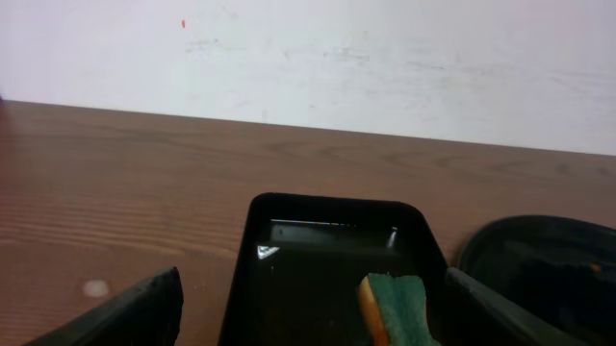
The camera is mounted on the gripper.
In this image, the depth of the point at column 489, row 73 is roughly 56.5 cm.
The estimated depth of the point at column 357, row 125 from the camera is 61.1 cm.
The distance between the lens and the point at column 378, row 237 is 35.5 cm.
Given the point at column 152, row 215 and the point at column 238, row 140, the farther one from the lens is the point at column 238, row 140.
